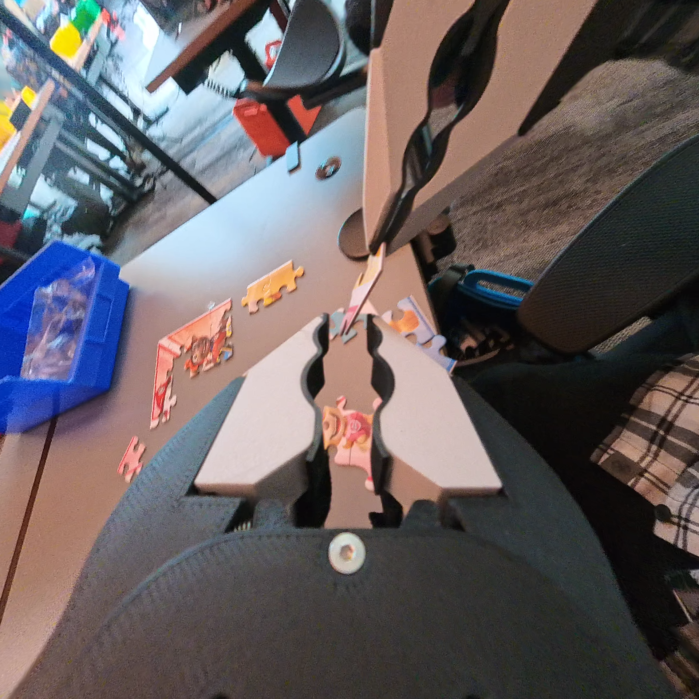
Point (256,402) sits 0.085m from the camera.
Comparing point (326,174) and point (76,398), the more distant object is point (76,398).
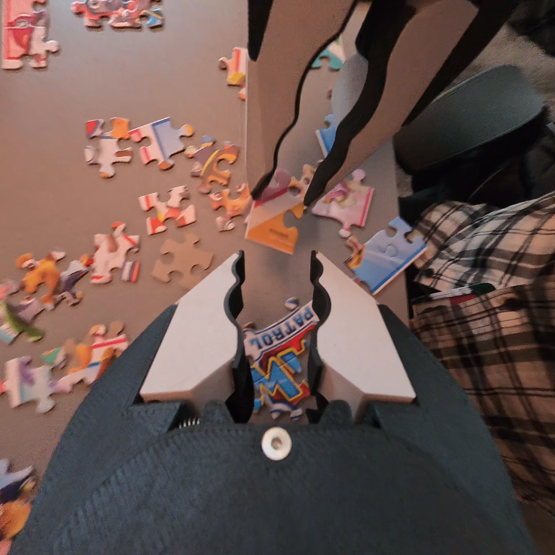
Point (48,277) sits 0.183m from the camera.
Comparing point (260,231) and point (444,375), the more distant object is point (260,231).
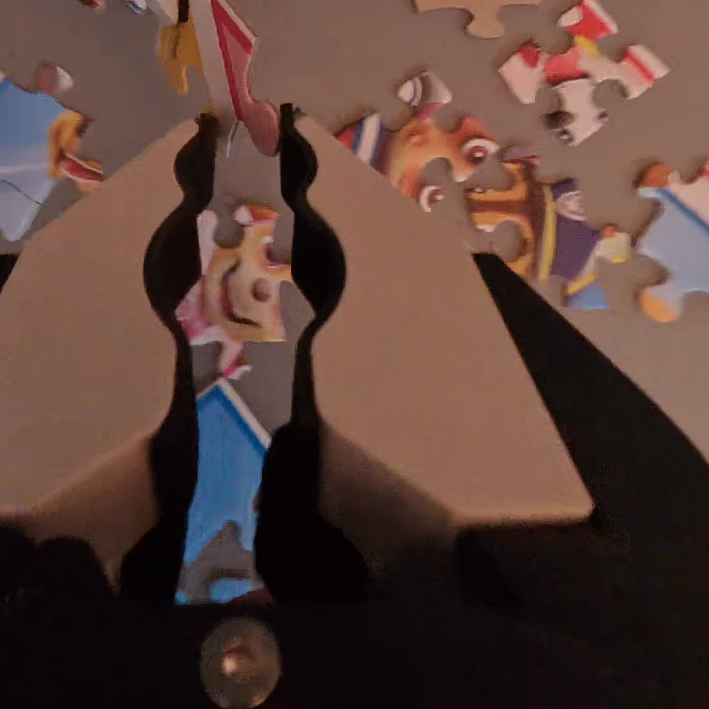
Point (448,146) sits 0.210m from the camera.
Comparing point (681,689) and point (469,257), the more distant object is point (469,257).
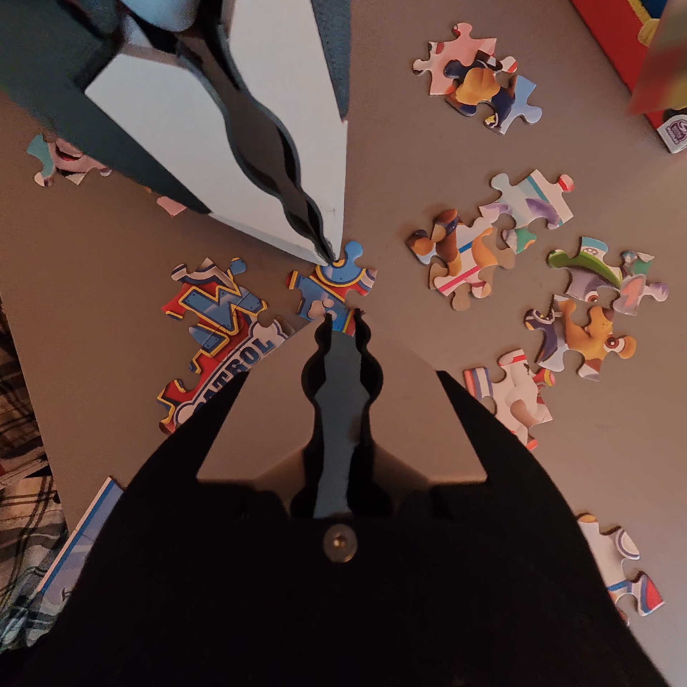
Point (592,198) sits 0.157m from the camera.
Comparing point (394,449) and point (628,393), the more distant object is point (628,393).
